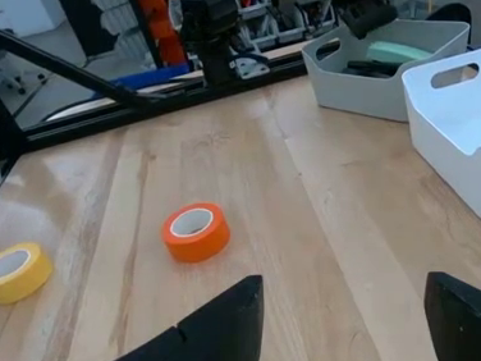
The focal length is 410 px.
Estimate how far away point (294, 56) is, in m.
0.741
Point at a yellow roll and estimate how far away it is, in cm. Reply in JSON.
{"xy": [13, 274], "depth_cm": 38.8}
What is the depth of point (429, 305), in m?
0.104
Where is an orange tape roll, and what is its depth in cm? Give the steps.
Location: (195, 233)
Edge pixels: (168, 247), (224, 219)
Apparent size = √((224 - 168)² + (247 - 219)²) = 63 px
Physical size ≈ 5.8 cm
Depth = focal length × physical size / apparent size = 410 × 5.8 / 63 = 37.7 cm
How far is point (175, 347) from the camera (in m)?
0.066
